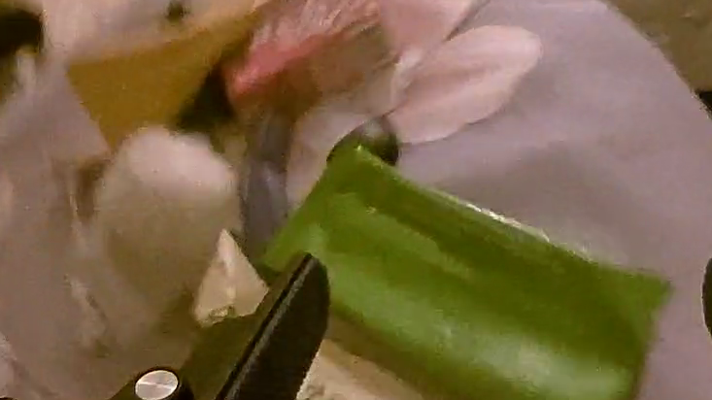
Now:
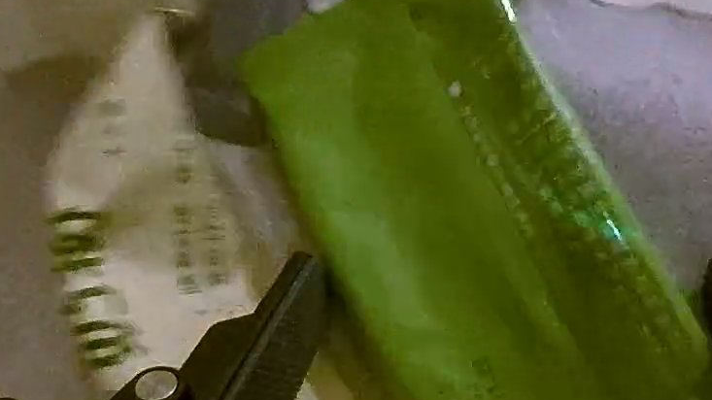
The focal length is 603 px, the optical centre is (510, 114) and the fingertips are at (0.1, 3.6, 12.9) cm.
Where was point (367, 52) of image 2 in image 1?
[330, 218]
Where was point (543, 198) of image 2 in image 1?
[437, 225]
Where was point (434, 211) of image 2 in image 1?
[393, 262]
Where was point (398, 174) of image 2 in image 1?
[362, 256]
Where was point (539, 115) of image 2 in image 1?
[422, 197]
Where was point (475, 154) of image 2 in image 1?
[397, 230]
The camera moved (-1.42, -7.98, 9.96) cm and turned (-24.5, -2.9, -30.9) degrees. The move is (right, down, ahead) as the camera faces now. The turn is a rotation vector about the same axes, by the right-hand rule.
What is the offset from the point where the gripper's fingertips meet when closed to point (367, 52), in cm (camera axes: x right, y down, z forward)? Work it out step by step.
Same point in image 1: (330, 218)
Lens distortion: small
Corrected for the turn = (330, 218) rotated by (24.5, 2.9, 30.9) degrees = (395, -137)
Disparity in y = -137 - 52 = -189 px
Pixels from centre = -137 - 114 = -251 px
Depth = (focal length · move down - pixels from centre · move ahead) / disparity = (603 · (-7.98) - (-251) · 9.96) / (-189) = (-4811.94 - (-2499.96)) / (-189) = -2311.98 / (-189) = 12.2 cm
Right of the camera = (x - centre x) · depth / focal length = (367 - 510) · 12.2 / 603 = -2.9 cm
Down from the camera = (y - centre y) · depth / focal length = (52 - 114) · 12.2 / 603 = -1.3 cm
From the fingertips = (right, down, depth) - fingertips = (-2.9, -1.3, 12.2) - (0.1, 3.6, 12.9) = (-3.0, -4.9, -0.7) cm
Between the fingers? no
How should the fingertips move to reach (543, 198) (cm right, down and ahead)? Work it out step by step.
Same point in image 1: (437, 225)
Lens distortion: small
Corrected for the turn = (437, 225) rotated by (24.5, 2.9, 30.9) degrees = (488, -71)
Disparity in y = -71 - 198 = -269 px
Pixels from centre = -71 - 114 = -185 px
Depth = (focal length · move down - pixels from centre · move ahead) / disparity = (603 · (-7.98) - (-185) · 9.96) / (-269) = (-4811.94 - (-1842.6)) / (-269) = -2969.34 / (-269) = 11.0 cm
Right of the camera = (x - centre x) · depth / focal length = (543 - 510) · 11.0 / 603 = 0.6 cm
Down from the camera = (y - centre y) · depth / focal length = (198 - 114) · 11.0 / 603 = 1.5 cm
From the fingertips = (right, down, depth) - fingertips = (0.6, 1.5, 11.0) - (0.1, 3.6, 12.9) = (0.5, -2.1, -1.9) cm
Between the fingers? no
